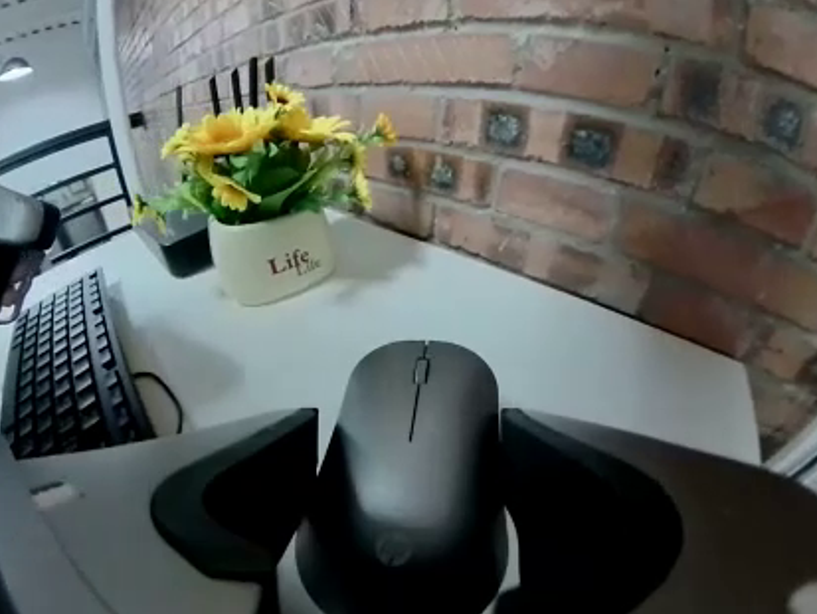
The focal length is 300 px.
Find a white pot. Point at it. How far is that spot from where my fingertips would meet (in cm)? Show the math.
Where the fingertips would meet: at (388, 405), depth: about 10.7 cm
White pot: at (272, 256), depth: about 25.0 cm
Ahead = object depth - fingertip depth = 25.0 - 10.7 = 14.3 cm
Right of the fingertips: about -11.2 cm
Down from the fingertips: about -6.1 cm
Straight-line distance = sqrt(ahead^2 + right^2 + down^2) = sqrt(14.3^2 + (-11.2)^2 + (-6.1)^2) = 19.2 cm
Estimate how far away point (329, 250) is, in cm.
29.7
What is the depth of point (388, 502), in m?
0.069
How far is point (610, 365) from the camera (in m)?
0.207
